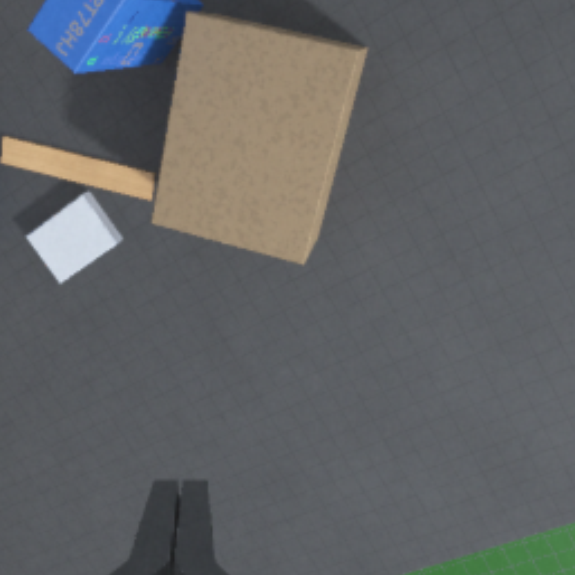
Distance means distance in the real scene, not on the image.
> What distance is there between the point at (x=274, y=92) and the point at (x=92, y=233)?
~6.8 inches
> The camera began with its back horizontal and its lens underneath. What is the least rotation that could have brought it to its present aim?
~21 degrees
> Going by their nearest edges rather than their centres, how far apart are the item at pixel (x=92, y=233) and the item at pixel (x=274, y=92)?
~2.0 inches
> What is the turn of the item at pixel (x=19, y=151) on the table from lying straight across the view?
~13 degrees
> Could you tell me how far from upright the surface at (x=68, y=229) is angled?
~90 degrees
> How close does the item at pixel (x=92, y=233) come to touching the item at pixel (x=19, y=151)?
~0.2 inches
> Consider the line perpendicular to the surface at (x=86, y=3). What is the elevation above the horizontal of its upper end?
~90 degrees
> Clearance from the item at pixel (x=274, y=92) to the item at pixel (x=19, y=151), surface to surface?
~0.8 inches
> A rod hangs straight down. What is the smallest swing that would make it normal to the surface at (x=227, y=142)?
~0 degrees
